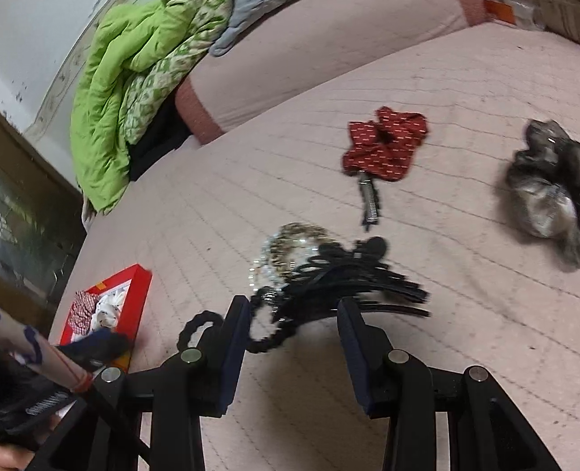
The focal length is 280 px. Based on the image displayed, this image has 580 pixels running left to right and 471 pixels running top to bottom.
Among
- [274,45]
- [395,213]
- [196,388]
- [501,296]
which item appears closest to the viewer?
[196,388]

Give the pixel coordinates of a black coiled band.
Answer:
(342, 282)

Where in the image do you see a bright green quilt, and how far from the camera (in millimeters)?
[118,93], 611 millimeters

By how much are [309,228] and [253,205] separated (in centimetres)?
12.3

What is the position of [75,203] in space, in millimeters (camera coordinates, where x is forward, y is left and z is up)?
(1034, 1042, 151)

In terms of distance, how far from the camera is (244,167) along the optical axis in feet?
1.347

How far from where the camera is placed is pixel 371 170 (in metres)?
0.246

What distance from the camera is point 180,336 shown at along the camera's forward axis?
0.257m

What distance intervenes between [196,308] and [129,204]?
513 millimetres

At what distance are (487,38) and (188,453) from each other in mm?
588

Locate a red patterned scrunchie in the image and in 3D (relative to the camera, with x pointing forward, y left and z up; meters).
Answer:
(383,143), at (0.244, -0.089, 0.089)

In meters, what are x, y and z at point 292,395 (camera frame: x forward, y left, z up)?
(0.167, -0.002, -0.110)

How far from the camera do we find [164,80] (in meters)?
0.537

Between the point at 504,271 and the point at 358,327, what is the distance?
12.5 centimetres

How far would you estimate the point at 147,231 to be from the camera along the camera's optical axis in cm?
47.4

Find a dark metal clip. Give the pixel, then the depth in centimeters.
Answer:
[369, 199], 23.6 centimeters

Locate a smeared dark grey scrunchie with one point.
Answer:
(566,187)

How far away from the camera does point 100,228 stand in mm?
699

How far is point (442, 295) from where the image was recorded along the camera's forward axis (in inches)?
6.22

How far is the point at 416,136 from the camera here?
234 millimetres

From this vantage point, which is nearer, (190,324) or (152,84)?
(190,324)

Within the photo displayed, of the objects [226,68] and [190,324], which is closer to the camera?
[190,324]
